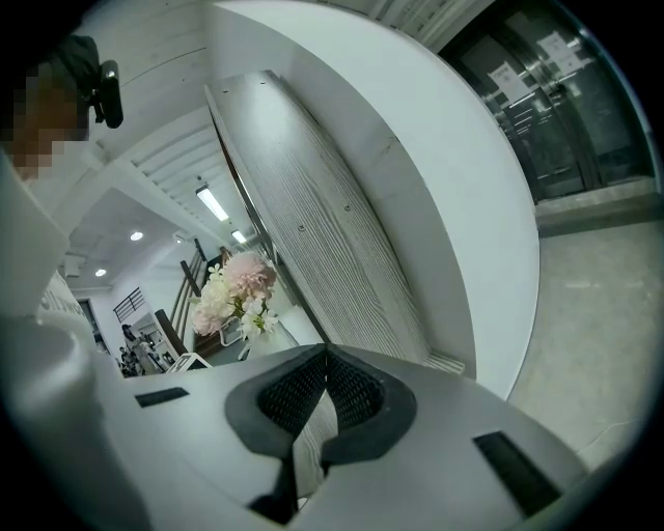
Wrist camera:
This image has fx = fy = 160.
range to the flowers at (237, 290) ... 169 mm.
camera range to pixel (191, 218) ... 2220 mm.
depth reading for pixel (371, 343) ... 188 mm.
